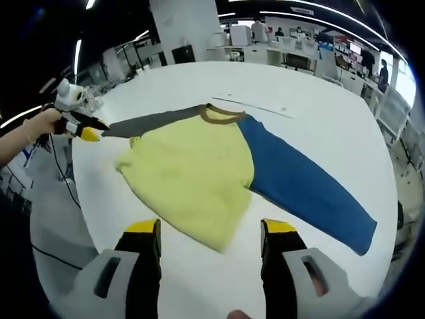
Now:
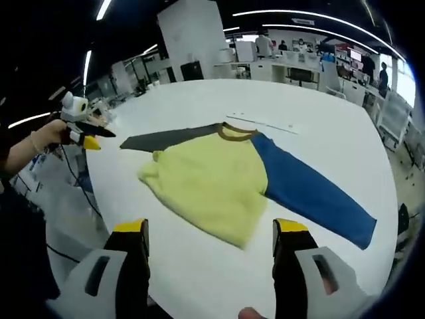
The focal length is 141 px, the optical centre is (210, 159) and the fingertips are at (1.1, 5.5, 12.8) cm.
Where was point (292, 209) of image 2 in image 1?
[281, 205]
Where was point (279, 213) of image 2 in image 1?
[266, 212]
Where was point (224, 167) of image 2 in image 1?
[204, 154]
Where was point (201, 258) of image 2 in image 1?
[176, 260]
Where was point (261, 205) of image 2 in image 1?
[244, 201]
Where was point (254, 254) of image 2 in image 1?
[234, 260]
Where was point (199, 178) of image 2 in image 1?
[176, 167]
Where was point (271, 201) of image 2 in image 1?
[257, 196]
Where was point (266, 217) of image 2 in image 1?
[250, 216]
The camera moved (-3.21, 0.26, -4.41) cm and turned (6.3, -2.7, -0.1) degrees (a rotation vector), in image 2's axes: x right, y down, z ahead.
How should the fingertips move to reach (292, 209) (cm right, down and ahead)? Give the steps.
In image 1: (281, 205)
Lens distortion: too large to triangulate
Depth by eye ≈ 23.0 cm
Right of the camera ≈ 16.1 cm
Down from the camera ≈ 9.7 cm
Offset = (right, down, depth) − fingertips = (16.1, 9.7, 23.0) − (1.1, 5.5, 12.8) = (15.0, 4.2, 10.2) cm
Between the fingers? no
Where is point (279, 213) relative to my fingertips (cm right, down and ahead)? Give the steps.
In image 1: (266, 212)
Lens distortion: too large to triangulate
Depth by eye ≈ 23.3 cm
Right of the camera ≈ 13.4 cm
Down from the camera ≈ 10.4 cm
Offset = (right, down, depth) − fingertips = (13.4, 10.4, 23.3) − (1.1, 5.5, 12.8) = (12.3, 4.9, 10.5) cm
Between the fingers? no
